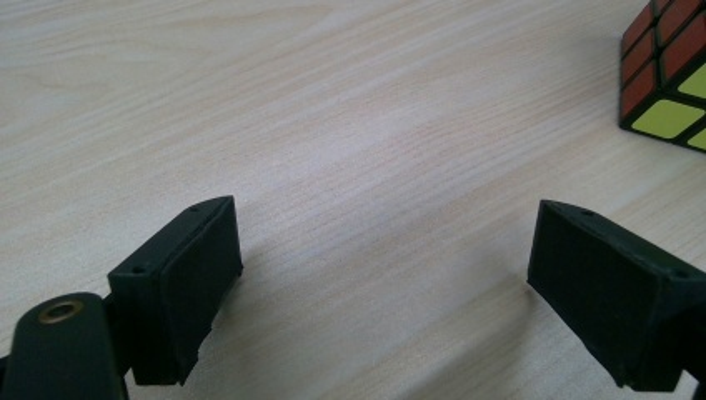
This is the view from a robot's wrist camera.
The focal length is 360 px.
Question: In this photo, does the puzzle cube at pixel column 666, row 70 lie less than 5 centimetres from the point the shot was taken from? (Y/N)
Answer: N.

Question: Could you estimate how far pixel column 528, row 210 is from the camera? Roughly is fine. Answer in a sentence.
Answer: From where the picture was taken, pixel column 528, row 210 is about 11 centimetres away.

Question: How far does the camera sit from pixel column 443, row 167? Roughly is fine. Answer in a sentence.
Answer: In camera coordinates, pixel column 443, row 167 has a depth of 12 centimetres.

Question: How far from the camera would you say pixel column 695, row 230 is? Roughly is fine. Answer in a sentence.
Answer: The depth of pixel column 695, row 230 is 11 centimetres.

Question: What's the depth of pixel column 585, row 164 in this frame? Roughly is fine. Answer in a sentence.
Answer: The distance from the camera to pixel column 585, row 164 is 12 centimetres.

Question: Is pixel column 593, row 167 at less than 8 centimetres from the camera? (Y/N)
Answer: N.

